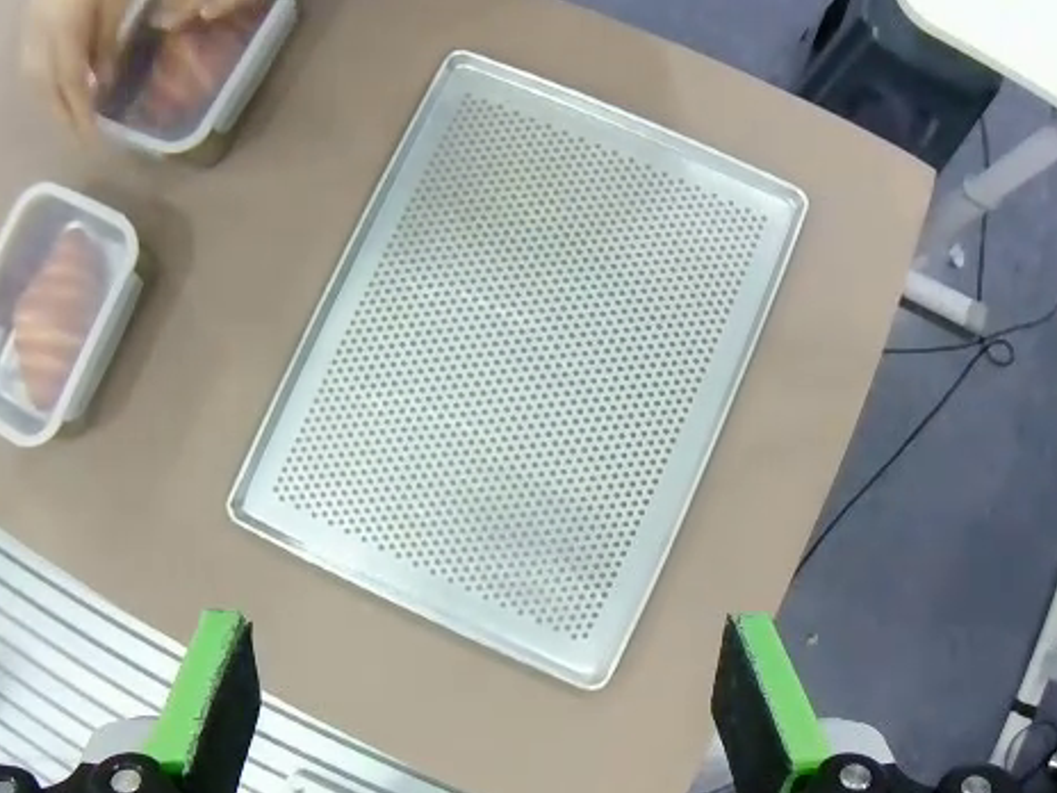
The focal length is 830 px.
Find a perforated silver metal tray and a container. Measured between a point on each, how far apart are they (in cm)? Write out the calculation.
Perforated silver metal tray: at (486, 436), depth ≈ 59.8 cm
Container: at (51, 215), depth ≈ 60.2 cm
Offset across the image ≈ 39.7 cm
Depth offset = 60.2 − 59.8 = 0.4 cm
Total distance = √(offset across the image² + depth offset²) = √(39.7² + 0.4²) = 39.7 cm
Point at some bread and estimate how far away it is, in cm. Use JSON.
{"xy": [58, 311], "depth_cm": 59.8}
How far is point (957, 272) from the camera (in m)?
1.490
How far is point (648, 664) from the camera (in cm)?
57.3
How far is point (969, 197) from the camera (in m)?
1.026
